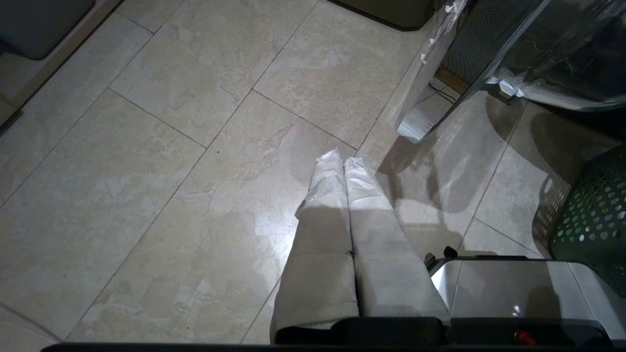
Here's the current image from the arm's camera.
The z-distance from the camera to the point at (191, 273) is 73.6 cm.
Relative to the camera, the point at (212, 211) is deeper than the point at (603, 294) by 25.0 cm.
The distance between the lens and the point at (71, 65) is 86.5 cm.
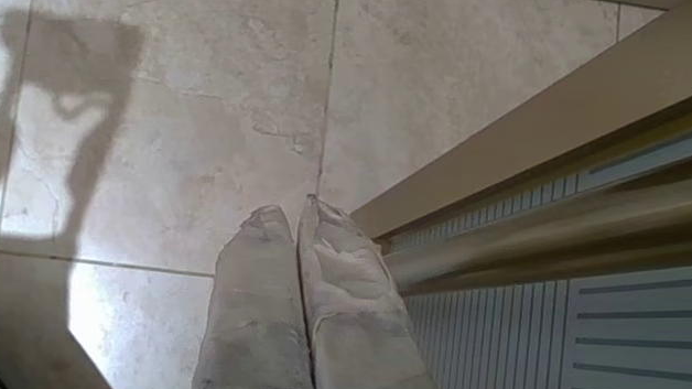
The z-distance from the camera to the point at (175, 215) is 74.3 cm.
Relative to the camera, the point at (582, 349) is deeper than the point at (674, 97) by 5.0 cm.
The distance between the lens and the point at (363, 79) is 81.5 cm.
